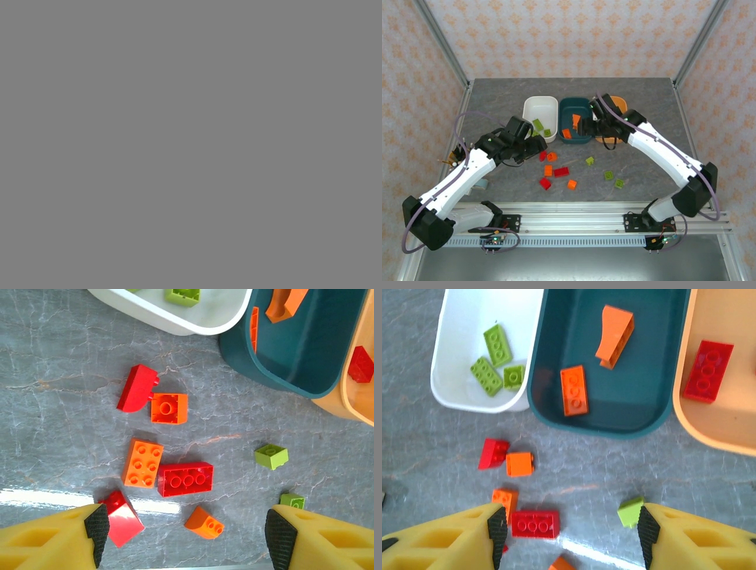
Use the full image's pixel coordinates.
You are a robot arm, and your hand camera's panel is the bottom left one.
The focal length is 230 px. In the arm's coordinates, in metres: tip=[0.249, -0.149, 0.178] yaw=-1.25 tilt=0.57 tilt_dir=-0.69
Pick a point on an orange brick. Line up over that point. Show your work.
Orange brick: at (143, 463)
Spot straight below the gripper: (112, 440)
Offset right in the image ≈ 0.027 m
Offset up in the image ≈ -0.023 m
Image right, in the arm's axes = (cos(yaw), sin(yaw)) = (cos(-1.25), sin(-1.25)) = (0.315, -0.949)
Image up, in the arm's axes = (-sin(yaw), cos(yaw)) = (0.949, 0.315)
Move = offset right · image right + offset up · image up = 0.027 · (0.315, -0.949) + (-0.023) · (0.949, 0.315) = (-0.013, -0.033) m
Goal = tip + move = (0.249, -0.149) + (-0.013, -0.033) = (0.236, -0.182) m
Distance to move = √((-0.013)² + (-0.033)²) = 0.035 m
Lined up to begin with (within 0.02 m)? 0.035 ≥ 0.02, so no
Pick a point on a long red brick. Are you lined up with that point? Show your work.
Long red brick: at (185, 478)
Spot straight below the gripper: (112, 440)
Offset right in the image ≈ 0.078 m
Offset up in the image ≈ -0.051 m
Image right, in the arm's axes = (cos(yaw), sin(yaw)) = (cos(-1.25), sin(-1.25)) = (0.315, -0.949)
Image up, in the arm's axes = (-sin(yaw), cos(yaw)) = (0.949, 0.315)
Move = offset right · image right + offset up · image up = 0.078 · (0.315, -0.949) + (-0.051) · (0.949, 0.315) = (-0.024, -0.090) m
Goal = tip + move = (0.249, -0.149) + (-0.024, -0.090) = (0.225, -0.239) m
Distance to move = √((-0.024)² + (-0.090)²) = 0.093 m
Lined up (within 0.02 m)? 0.093 ≥ 0.02, so no
